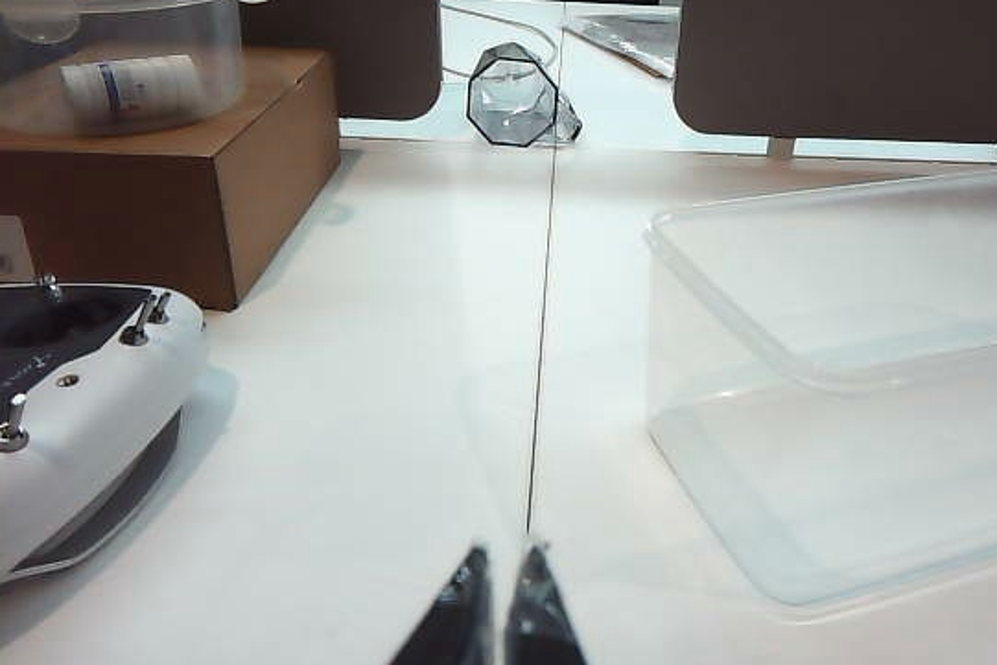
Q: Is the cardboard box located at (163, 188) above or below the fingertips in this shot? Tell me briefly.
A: In the shot, the cardboard box located at (163, 188) is above the fingertips.
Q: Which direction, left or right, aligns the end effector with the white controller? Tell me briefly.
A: Left, judging by the image.
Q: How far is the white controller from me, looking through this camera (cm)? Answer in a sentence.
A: Its depth is about 29.1 centimeters.
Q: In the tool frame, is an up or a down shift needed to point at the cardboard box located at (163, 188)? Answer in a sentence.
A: The gripper should go down.
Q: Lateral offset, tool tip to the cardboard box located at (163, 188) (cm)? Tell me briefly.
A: From here, 23.0 centimeters to the left.
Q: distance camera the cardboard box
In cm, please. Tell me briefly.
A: Approximately 46.4 centimeters.
